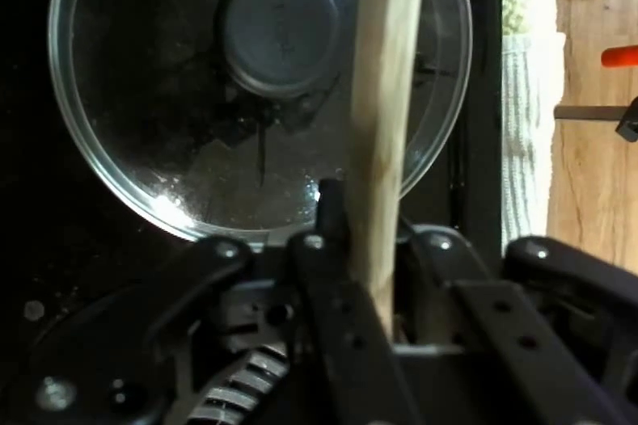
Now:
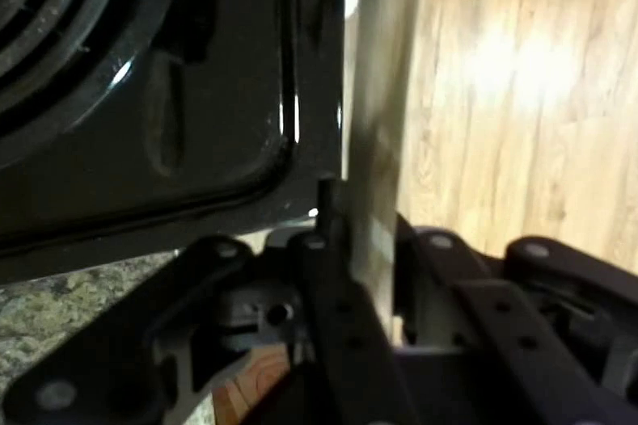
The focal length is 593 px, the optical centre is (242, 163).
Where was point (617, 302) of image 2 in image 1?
on the gripper
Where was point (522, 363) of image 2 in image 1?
on the gripper
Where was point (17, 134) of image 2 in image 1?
out of view
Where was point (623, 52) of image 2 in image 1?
out of view
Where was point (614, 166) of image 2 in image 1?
out of view
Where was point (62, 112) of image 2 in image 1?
out of view
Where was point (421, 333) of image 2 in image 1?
on the gripper
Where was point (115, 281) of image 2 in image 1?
out of view
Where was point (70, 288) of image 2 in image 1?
out of view
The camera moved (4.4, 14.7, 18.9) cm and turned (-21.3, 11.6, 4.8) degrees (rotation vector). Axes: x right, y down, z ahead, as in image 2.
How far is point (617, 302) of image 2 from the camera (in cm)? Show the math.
Match in image 1: it moves with the camera, so can't triangulate
Depth ≈ 10.8 cm
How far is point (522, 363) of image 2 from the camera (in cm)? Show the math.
Match in image 1: it moves with the camera, so can't triangulate
Depth ≈ 8.4 cm
